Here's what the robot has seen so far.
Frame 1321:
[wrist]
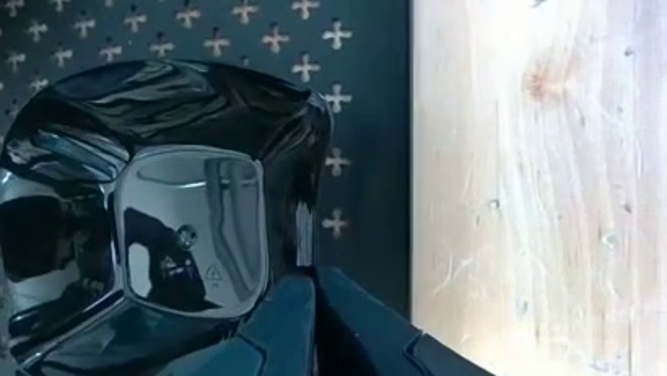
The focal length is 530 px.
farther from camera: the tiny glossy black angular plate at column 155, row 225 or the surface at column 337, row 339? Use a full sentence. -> Of the tiny glossy black angular plate at column 155, row 225 and the surface at column 337, row 339, the one with the larger depth is the tiny glossy black angular plate at column 155, row 225.
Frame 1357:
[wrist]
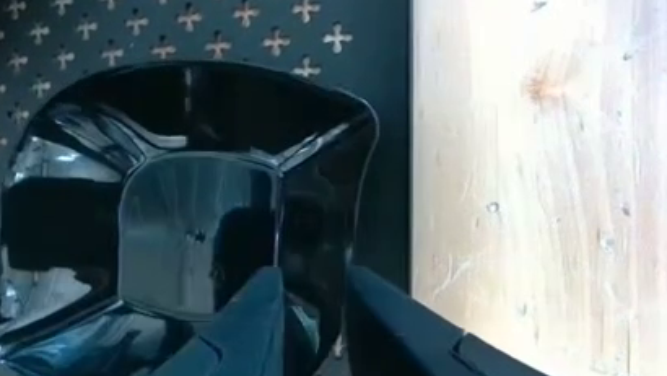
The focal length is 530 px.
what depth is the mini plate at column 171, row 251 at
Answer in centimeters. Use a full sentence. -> The camera is separated from the mini plate at column 171, row 251 by 13.9 centimetres.
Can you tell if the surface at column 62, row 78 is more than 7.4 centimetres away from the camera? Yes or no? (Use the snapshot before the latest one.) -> Yes
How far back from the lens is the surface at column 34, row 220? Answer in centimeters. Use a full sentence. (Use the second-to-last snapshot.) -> The surface at column 34, row 220 is at a depth of 13.7 centimetres.
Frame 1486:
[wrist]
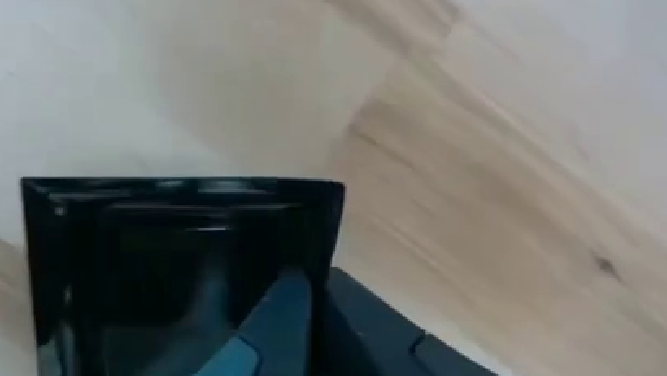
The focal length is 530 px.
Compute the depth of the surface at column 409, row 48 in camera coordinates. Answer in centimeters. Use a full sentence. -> Along the camera's viewing axis, the surface at column 409, row 48 is 11.6 centimetres out.
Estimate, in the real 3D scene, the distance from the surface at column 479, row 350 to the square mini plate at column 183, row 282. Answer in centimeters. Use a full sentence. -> Going straight from the surface at column 479, row 350 to the square mini plate at column 183, row 282 covers 7.1 centimetres.
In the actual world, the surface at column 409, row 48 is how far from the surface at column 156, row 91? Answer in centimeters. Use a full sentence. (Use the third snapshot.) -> A string stretched from the surface at column 409, row 48 to the surface at column 156, row 91 would measure 5.5 centimetres.
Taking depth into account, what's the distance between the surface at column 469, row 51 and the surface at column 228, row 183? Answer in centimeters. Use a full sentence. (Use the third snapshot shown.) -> Between the surface at column 469, row 51 and the surface at column 228, row 183, the distance is 5.9 centimetres.
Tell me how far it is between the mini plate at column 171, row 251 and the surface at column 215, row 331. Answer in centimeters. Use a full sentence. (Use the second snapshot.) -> The Euclidean distance from the mini plate at column 171, row 251 to the surface at column 215, row 331 measures 7.0 centimetres.
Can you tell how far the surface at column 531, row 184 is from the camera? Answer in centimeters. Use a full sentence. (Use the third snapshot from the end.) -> The estimated depth of the surface at column 531, row 184 from the camera is 13.2 centimetres.
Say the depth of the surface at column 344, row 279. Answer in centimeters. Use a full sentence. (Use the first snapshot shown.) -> Relative to the camera, the surface at column 344, row 279 sits at a depth of 10.1 centimetres.
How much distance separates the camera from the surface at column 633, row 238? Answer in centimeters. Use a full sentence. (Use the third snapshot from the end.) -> Along the camera's viewing axis, the surface at column 633, row 238 is 12.9 centimetres out.
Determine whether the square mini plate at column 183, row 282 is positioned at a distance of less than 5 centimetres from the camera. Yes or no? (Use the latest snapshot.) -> No
